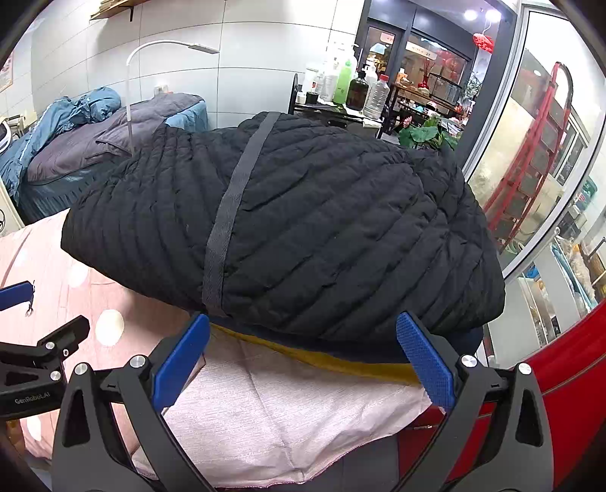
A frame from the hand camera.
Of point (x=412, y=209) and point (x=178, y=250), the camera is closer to point (x=178, y=250).
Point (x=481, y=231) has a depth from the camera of 20 centimetres.
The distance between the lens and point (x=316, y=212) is 19 centimetres.
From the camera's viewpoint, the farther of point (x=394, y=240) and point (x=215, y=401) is point (x=215, y=401).
